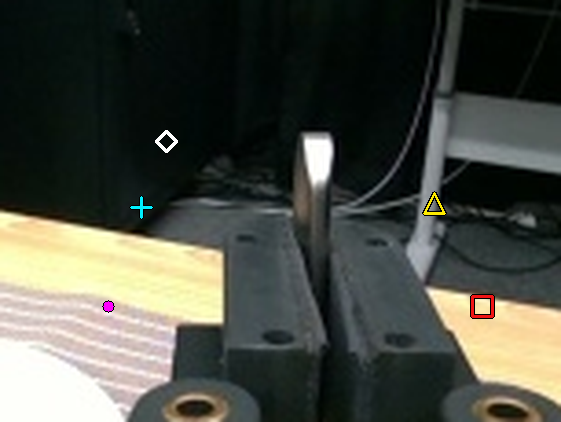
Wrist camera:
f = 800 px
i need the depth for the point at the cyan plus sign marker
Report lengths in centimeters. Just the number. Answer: 176.1
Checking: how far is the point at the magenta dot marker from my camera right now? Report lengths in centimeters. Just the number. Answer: 41.6
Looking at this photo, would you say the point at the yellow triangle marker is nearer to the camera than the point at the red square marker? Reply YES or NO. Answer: NO
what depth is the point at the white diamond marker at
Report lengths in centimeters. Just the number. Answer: 185.6
